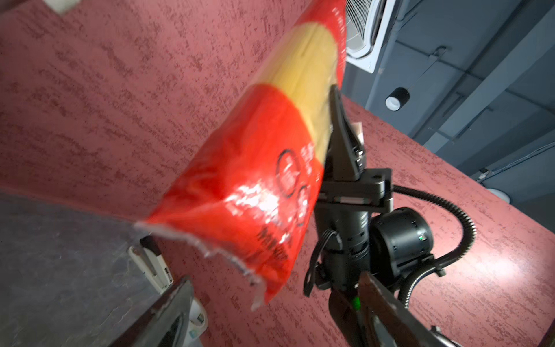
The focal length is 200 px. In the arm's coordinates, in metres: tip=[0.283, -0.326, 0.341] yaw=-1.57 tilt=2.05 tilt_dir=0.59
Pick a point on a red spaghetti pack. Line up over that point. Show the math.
Red spaghetti pack: pixel (238, 204)
Going straight down, the gripper lands at: (273, 285)
Offset right in the image ≈ -0.031 m
Offset up in the image ≈ -0.039 m (measured in the arm's xy plane; from this camera angle, the point appears above the landing spot)
Image right, in the arm's axes = (cos(yaw), sin(yaw)) = (cos(-1.57), sin(-1.57)) = (0.001, -1.000)
Image up, in the arm's axes = (-sin(yaw), cos(yaw)) = (1.000, 0.001)
Move = offset right × image right + offset up × image up = -0.031 × (0.001, -1.000) + (-0.039) × (1.000, 0.001) = (-0.039, 0.031) m
Target = tip + move = (0.283, -0.326) + (-0.039, 0.031) = (0.244, -0.295) m
Distance to move = √((-0.039)² + 0.031²) = 0.050 m
Lined up to begin with (within 0.02 m)? 0.050 ≥ 0.02, so no
